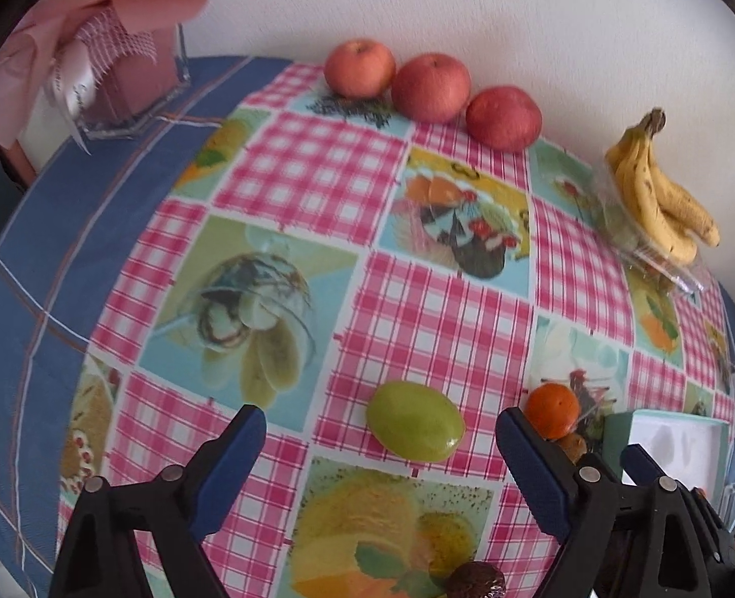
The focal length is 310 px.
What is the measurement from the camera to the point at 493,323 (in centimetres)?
19.6

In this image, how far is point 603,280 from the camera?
0.227 metres

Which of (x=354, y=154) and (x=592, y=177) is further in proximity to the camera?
(x=592, y=177)

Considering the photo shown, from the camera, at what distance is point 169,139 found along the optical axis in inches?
9.06

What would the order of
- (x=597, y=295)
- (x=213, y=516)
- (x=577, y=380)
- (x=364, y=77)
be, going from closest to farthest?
(x=213, y=516), (x=577, y=380), (x=597, y=295), (x=364, y=77)

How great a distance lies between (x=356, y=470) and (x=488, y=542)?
0.102m

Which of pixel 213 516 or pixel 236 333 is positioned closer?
pixel 213 516

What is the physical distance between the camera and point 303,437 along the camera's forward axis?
156mm

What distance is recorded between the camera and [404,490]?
0.496 ft

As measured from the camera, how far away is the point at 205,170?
0.215 meters

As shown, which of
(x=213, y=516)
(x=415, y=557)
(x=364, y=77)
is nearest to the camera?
(x=213, y=516)

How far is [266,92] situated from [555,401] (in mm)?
375

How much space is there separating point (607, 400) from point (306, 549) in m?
0.245

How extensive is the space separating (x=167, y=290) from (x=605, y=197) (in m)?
0.382

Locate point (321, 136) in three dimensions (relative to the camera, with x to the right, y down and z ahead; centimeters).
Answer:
(-4.0, -14.0, 24.0)

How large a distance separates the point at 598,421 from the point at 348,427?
19.4 centimetres

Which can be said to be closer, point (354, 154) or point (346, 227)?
point (346, 227)

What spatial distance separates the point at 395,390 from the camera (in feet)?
0.476

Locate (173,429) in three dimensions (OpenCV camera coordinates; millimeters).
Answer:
(-115, 74, 145)

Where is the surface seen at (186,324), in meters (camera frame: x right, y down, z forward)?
(-0.113, 0.014, 0.170)

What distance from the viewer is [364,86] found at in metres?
0.254

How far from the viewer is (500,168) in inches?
10.47

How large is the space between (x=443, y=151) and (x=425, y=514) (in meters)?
0.287
